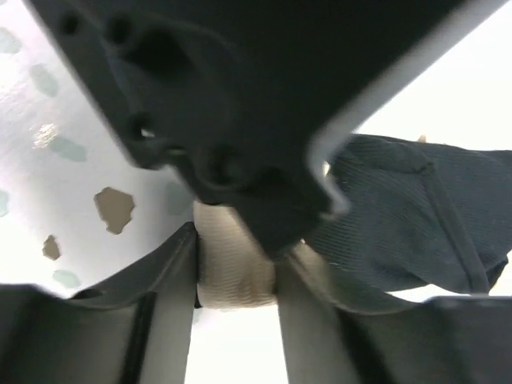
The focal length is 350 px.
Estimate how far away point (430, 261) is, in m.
0.18
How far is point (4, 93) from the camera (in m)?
0.12
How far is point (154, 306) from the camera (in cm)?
7.0
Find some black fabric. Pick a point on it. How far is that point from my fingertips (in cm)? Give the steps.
Where the fingertips would meet: at (233, 229), depth ≈ 14.9 cm
Black fabric: at (428, 221), depth ≈ 17.0 cm
Ahead = object depth − fingertip depth = 17.0 − 14.9 = 2.1 cm
Right of the fingertips ≈ 9.6 cm
Down from the fingertips ≈ -0.1 cm
Distance = √(ahead² + right² + down²) = √(2.1² + 9.6² + (-0.1)²) = 9.8 cm
